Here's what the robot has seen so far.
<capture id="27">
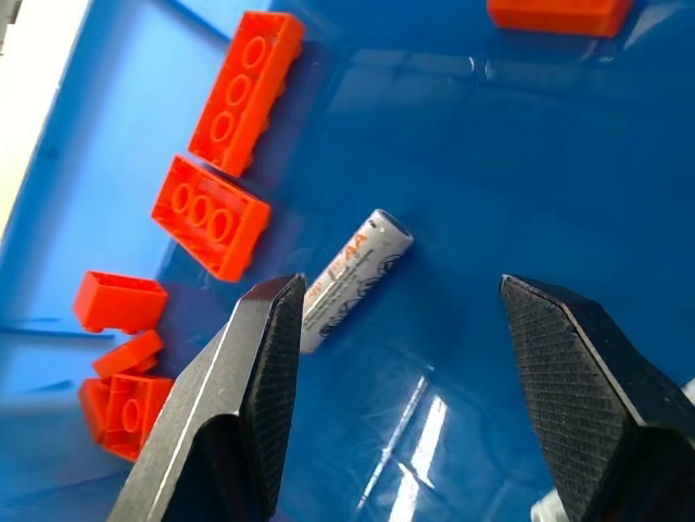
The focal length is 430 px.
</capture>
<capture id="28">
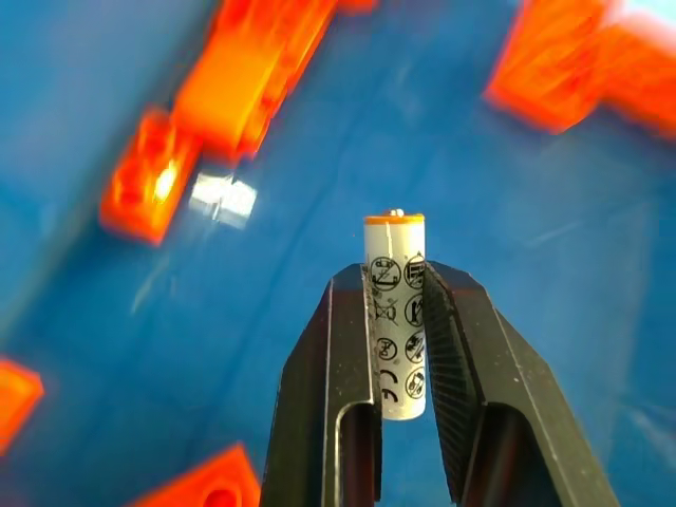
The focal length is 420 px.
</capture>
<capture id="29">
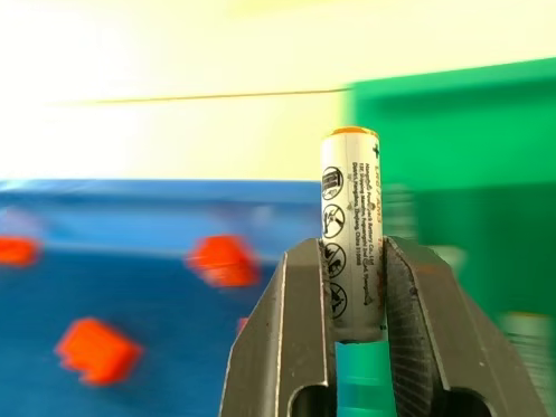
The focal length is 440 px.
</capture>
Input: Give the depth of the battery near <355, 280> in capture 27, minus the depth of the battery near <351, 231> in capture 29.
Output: 3.9 cm
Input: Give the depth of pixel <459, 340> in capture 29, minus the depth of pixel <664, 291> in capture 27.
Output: -3.0 cm
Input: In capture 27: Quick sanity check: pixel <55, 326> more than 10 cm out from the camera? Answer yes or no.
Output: yes
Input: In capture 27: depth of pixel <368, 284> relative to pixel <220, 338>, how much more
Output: approximately 6.2 cm
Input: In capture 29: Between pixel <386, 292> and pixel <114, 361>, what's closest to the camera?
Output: pixel <386, 292>
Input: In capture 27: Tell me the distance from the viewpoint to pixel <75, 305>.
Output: approximately 18.3 cm
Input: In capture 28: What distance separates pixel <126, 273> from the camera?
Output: approximately 11.9 cm
